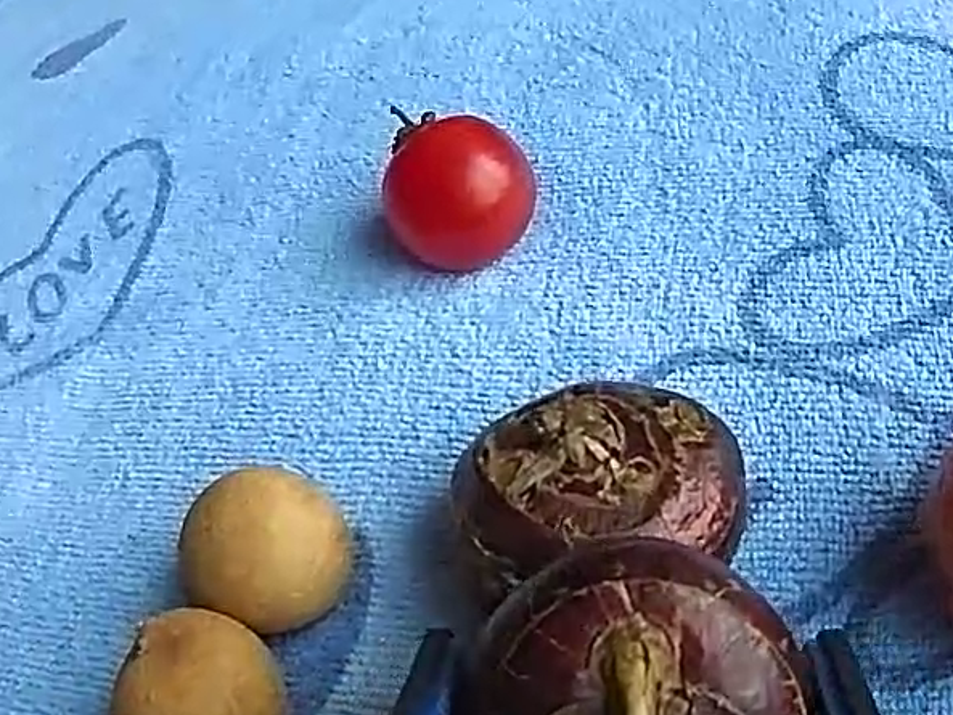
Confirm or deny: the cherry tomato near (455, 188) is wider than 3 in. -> Nope
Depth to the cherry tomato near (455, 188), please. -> 17.4 cm
